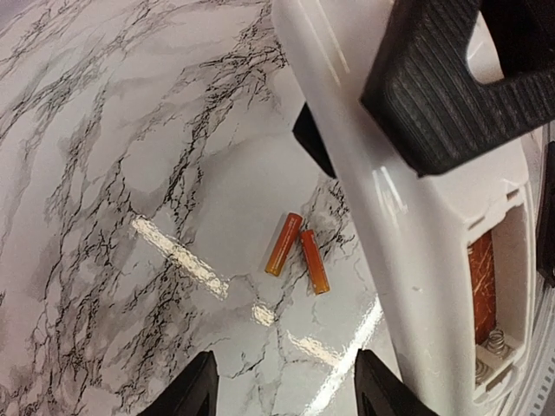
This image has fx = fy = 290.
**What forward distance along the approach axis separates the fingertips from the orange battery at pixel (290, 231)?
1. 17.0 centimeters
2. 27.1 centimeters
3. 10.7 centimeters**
3. 10.7 centimeters

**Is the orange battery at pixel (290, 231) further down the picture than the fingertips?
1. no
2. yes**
1. no

